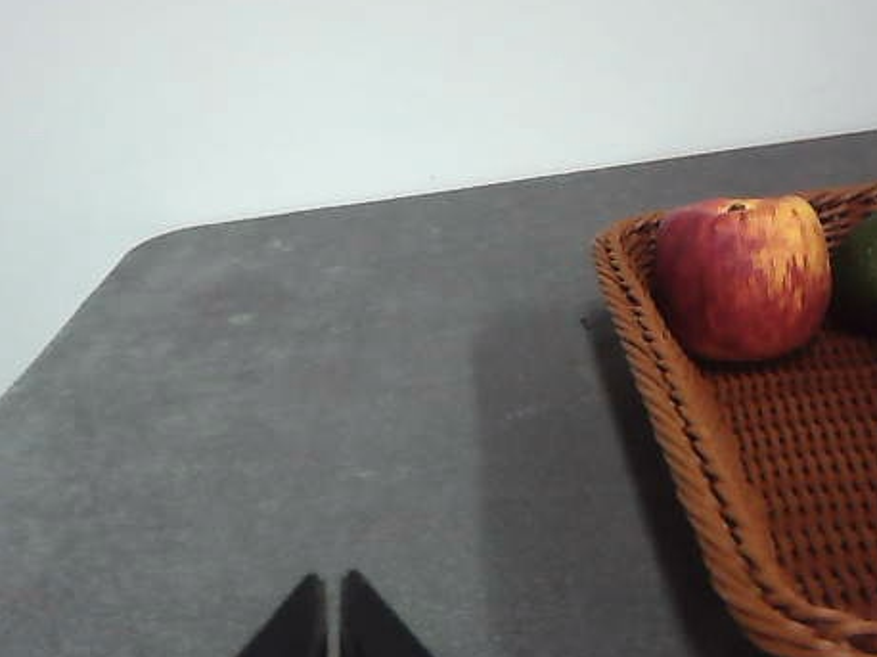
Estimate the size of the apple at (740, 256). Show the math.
Actual span ≈ 6.7 cm
Edges: (739, 199), (744, 360)
Span in pixels = √((744 − 739)² + (360 − 199)²) = 161 px
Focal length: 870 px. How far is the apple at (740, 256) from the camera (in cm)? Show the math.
Distance from the camera = focal length × actual span / span in pixels = 870 × 6.7 / 161 = 36.2 cm
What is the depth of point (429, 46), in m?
0.662
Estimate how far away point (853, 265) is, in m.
0.373
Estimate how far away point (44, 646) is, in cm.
32.3
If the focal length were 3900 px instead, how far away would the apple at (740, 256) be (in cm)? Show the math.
Distance from the camera = focal length × actual span / span in pixels = 3900 × 6.7 / 161 = 162.3 cm
